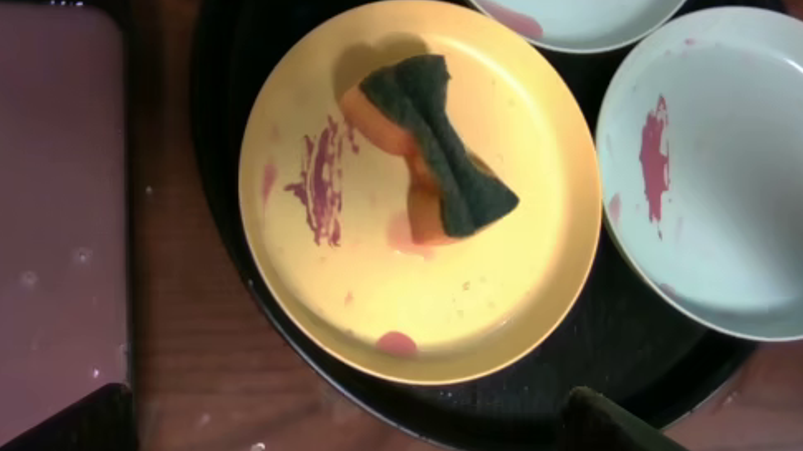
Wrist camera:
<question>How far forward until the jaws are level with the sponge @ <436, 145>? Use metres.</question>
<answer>About 0.16 m along the axis.</answer>
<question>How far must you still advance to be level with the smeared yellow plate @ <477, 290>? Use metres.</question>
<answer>Close to 0.16 m.</answer>
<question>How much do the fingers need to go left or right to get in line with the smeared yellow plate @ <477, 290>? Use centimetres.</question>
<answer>Close to 7 cm to the right.</answer>
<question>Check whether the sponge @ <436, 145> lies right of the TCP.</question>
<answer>yes</answer>
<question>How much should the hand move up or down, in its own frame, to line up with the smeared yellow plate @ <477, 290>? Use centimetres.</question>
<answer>Move the gripper 8 cm down.</answer>
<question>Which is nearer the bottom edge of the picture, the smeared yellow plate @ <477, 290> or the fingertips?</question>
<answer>The fingertips are closer to the bottom edge than the smeared yellow plate @ <477, 290>.</answer>
